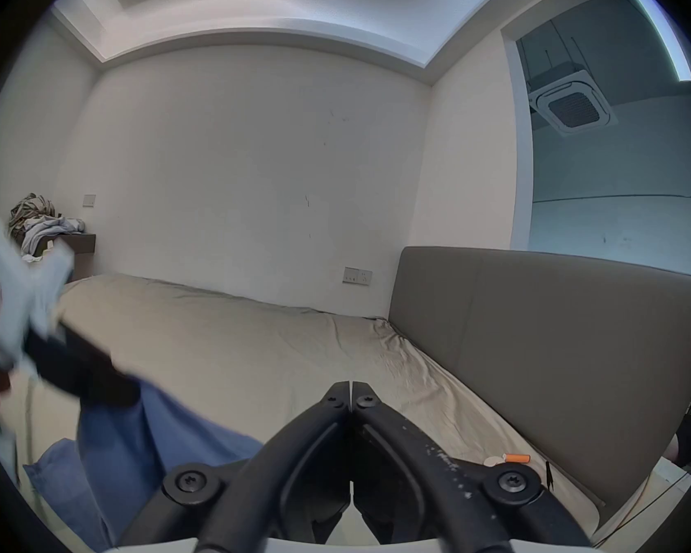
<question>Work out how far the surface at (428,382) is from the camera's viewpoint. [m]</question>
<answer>0.72 meters.</answer>
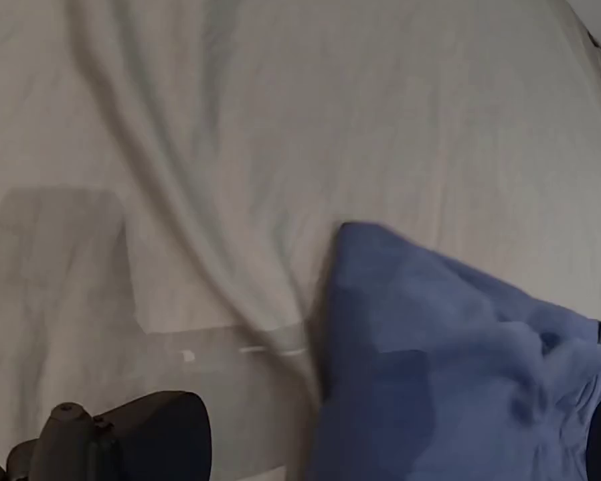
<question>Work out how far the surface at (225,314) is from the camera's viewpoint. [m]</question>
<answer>0.14 meters.</answer>
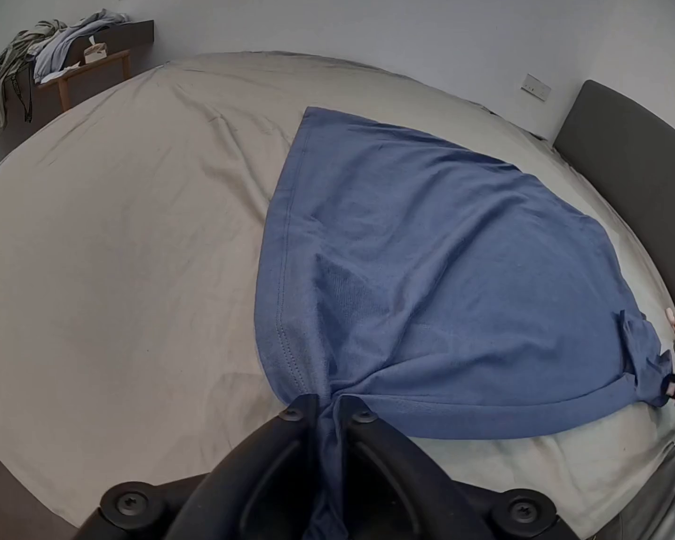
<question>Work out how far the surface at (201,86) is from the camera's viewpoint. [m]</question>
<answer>0.51 meters.</answer>
